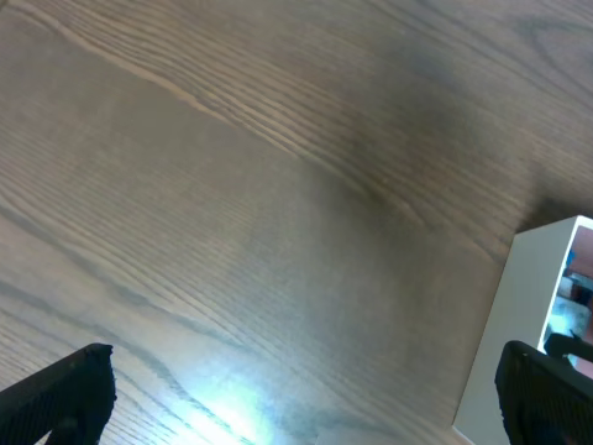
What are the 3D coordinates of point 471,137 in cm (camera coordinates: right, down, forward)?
(17.8, -8.6, 40.5)

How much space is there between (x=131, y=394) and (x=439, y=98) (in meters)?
0.415

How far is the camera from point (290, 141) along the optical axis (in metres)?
0.406

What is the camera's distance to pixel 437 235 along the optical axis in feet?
1.269

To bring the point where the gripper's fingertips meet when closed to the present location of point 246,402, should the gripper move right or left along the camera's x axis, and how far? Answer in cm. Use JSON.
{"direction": "left", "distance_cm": 4.4}

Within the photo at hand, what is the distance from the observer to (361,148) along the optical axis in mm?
404

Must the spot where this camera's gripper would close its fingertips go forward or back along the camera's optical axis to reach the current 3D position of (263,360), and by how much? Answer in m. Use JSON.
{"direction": "forward", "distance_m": 0.271}

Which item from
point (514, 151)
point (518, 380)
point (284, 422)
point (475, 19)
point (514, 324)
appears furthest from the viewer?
point (475, 19)

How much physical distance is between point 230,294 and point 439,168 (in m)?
0.239

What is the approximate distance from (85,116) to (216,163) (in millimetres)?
147

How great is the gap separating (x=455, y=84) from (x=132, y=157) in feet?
1.115

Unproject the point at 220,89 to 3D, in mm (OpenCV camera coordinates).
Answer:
(-79, -138, 417)

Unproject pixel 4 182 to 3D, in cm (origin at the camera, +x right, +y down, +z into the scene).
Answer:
(-29.3, -4.0, 40.0)

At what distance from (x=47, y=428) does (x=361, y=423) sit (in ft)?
1.081

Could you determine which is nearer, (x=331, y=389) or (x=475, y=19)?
(x=331, y=389)

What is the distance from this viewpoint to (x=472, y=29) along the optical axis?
0.429 meters

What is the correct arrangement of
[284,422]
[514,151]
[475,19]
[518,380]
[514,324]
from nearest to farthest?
[518,380] → [514,324] → [284,422] → [514,151] → [475,19]

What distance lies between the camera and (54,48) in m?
0.427

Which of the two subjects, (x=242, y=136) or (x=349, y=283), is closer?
(x=349, y=283)

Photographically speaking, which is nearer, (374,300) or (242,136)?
(374,300)

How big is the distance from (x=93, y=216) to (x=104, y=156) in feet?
0.205

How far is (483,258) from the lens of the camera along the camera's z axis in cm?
38.2

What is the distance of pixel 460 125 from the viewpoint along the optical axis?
40.8 cm

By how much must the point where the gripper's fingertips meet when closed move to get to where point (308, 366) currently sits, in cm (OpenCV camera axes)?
(1.1, 9.7, 27.0)

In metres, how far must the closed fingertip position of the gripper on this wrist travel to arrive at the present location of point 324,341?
0.285

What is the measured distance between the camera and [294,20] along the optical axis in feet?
1.417

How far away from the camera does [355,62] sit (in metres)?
0.422
